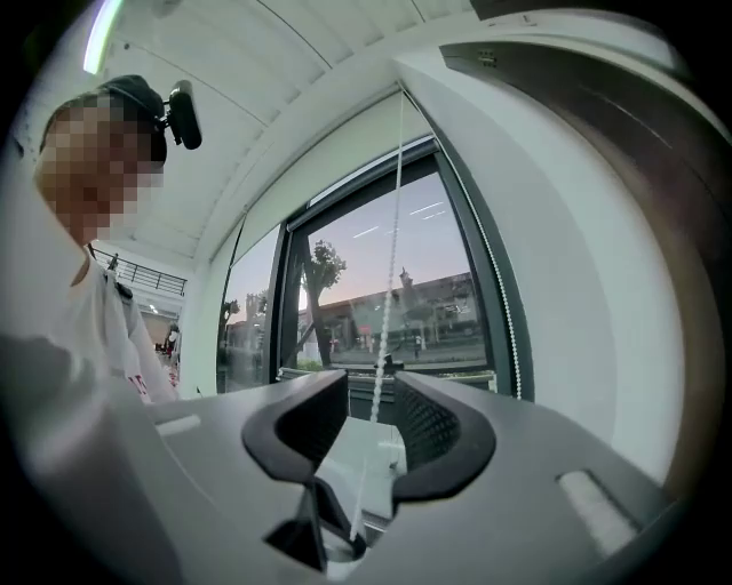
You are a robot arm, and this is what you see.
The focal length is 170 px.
The spot at pixel (509, 224) is at a depth of 31.5 cm.
For the spot at pixel (472, 317) versus the spot at pixel (364, 347), the deeper object is the spot at pixel (364, 347).
The spot at pixel (279, 191) appears at a camera distance of 107.6 cm.
Looking through the camera, the spot at pixel (399, 291) is about 49.3 cm away.
Of the spot at pixel (356, 248) and the spot at pixel (249, 150), the camera is farther from the spot at pixel (249, 150).
The distance separating the spot at pixel (509, 224) and the spot at pixel (249, 150) is roughly 186.3 cm.
distance from the spot at pixel (399, 291) to the spot at pixel (279, 191) is roughly 119.6 cm
